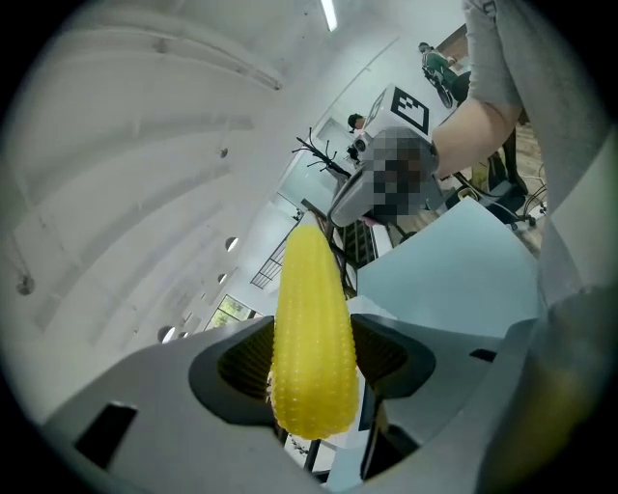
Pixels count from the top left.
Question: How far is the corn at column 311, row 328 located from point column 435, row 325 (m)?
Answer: ~0.578 metres

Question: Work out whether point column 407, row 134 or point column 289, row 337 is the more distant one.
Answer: That would be point column 407, row 134.

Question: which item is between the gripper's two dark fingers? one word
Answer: Corn

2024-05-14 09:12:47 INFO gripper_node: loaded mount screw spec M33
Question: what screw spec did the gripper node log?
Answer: The log gives the mount screw spec as M33.

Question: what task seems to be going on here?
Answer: The gripper seems to be picking up or moving a yellow corn cob.

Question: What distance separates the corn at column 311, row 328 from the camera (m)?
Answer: About 0.075 metres from the camera.

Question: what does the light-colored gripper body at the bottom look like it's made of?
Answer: It looks like it's made of smooth plastic.

